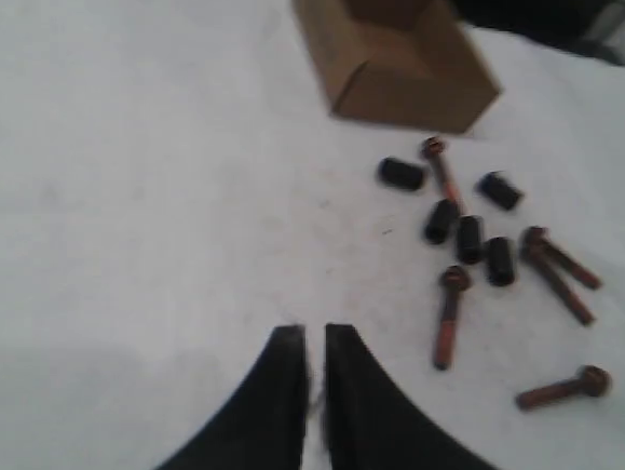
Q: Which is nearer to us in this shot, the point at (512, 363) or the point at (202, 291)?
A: The point at (202, 291)
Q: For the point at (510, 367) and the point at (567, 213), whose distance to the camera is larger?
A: The point at (567, 213)
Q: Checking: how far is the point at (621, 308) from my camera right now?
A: Roughly 0.466m
